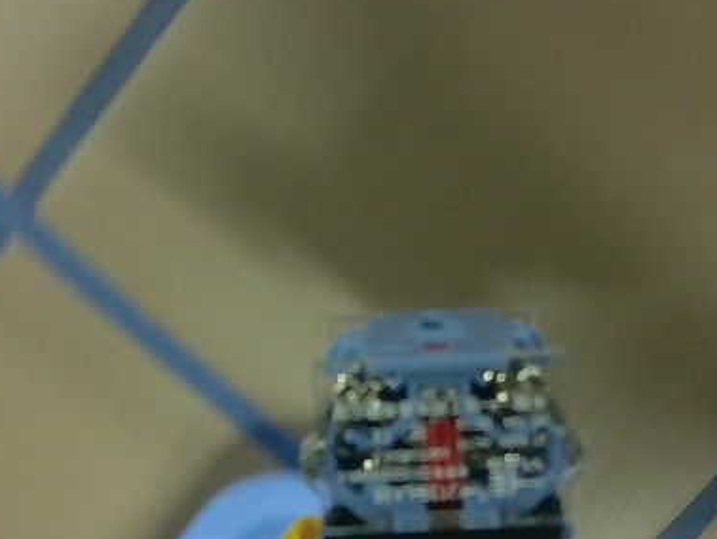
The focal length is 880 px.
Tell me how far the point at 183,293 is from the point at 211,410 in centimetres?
4.3

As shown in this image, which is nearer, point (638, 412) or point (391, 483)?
point (391, 483)

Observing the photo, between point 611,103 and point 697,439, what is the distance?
0.386 ft

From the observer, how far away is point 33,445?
1.049ft

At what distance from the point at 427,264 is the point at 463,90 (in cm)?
5.9

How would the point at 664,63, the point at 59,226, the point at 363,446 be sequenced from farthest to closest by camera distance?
the point at 59,226
the point at 664,63
the point at 363,446

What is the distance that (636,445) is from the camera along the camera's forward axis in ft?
0.984

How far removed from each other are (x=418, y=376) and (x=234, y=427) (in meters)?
0.170

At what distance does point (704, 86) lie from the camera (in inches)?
11.18

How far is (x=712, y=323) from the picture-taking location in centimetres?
29.2

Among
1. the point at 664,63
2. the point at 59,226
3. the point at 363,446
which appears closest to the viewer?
the point at 363,446

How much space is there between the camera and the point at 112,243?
0.307 m

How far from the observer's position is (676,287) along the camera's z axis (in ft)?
0.957

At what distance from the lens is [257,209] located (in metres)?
0.301

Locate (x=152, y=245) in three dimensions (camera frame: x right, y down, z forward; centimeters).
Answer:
(-7.1, -0.8, 30.6)

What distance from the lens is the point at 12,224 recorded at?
12.16 inches

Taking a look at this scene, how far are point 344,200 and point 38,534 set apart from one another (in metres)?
0.169

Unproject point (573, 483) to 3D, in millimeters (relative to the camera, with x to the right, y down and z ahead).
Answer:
(75, 75, 304)

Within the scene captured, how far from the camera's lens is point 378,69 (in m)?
0.292

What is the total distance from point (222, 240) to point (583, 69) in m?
0.132

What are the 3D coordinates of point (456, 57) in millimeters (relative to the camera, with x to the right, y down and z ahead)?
(32, -69, 290)

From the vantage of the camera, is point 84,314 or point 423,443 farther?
point 84,314
